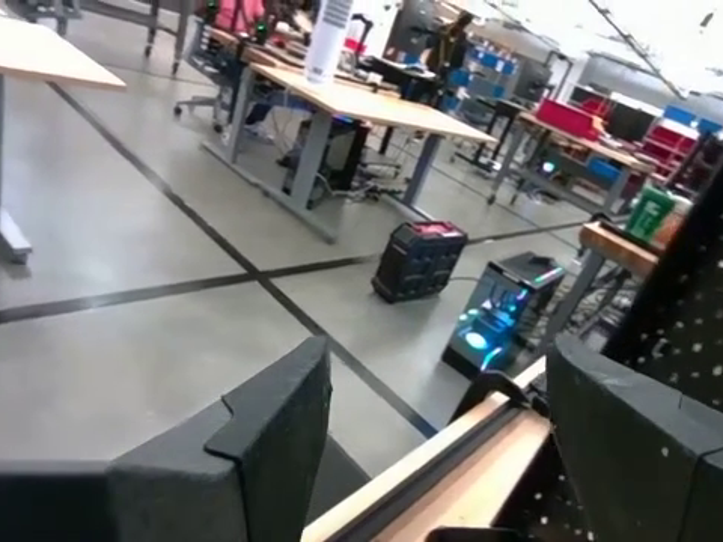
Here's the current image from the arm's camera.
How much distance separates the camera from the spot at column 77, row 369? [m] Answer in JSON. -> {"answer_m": 1.5}
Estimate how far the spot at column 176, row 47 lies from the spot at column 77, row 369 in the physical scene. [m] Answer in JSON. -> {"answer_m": 4.7}
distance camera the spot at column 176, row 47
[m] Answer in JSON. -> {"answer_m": 5.3}
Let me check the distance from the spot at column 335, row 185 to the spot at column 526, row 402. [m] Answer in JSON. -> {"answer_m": 3.1}
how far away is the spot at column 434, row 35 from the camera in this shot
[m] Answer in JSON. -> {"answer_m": 4.1}
